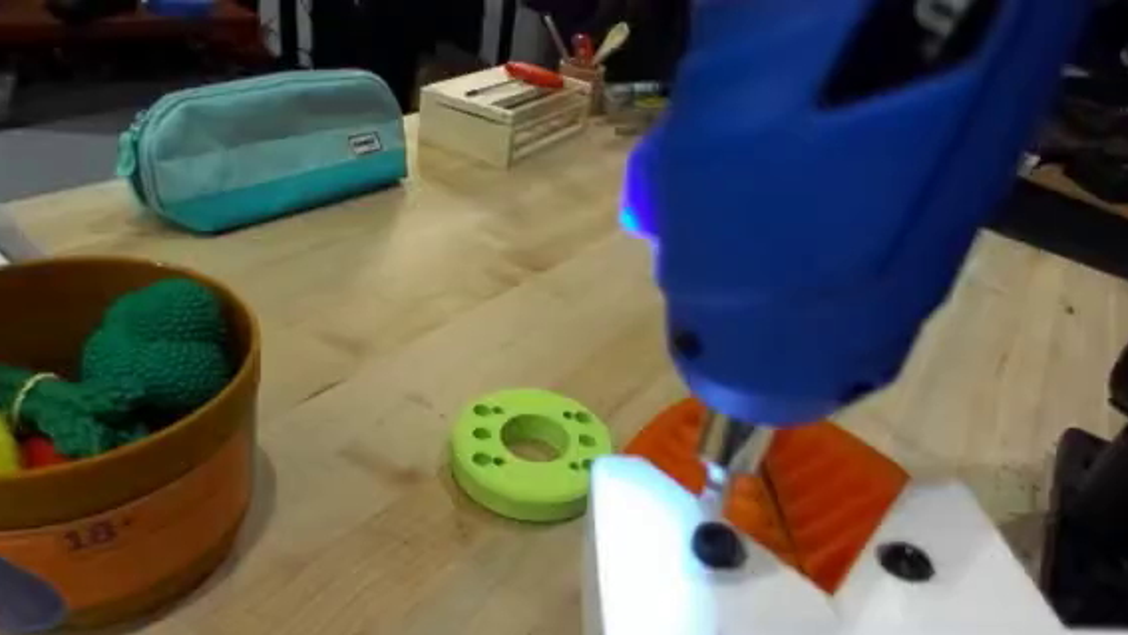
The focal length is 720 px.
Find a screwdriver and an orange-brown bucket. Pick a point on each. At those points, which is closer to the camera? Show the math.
Screwdriver: pixel (822, 182), depth ~ 8.4 cm
Orange-brown bucket: pixel (227, 401), depth ~ 25.7 cm
Depths: 8.4 < 25.7
Closer: screwdriver
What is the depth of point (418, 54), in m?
2.078
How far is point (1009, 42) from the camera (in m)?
0.078
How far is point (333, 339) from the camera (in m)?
0.445
